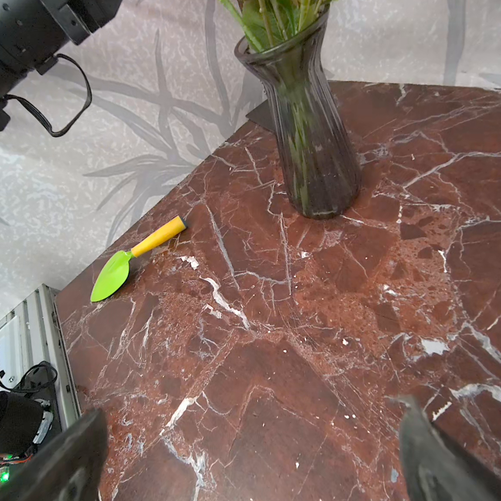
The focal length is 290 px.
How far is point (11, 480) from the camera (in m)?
0.067
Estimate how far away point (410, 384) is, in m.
0.260
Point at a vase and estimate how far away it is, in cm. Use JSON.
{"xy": [323, 175], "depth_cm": 36.3}
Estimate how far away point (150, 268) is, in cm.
51.0
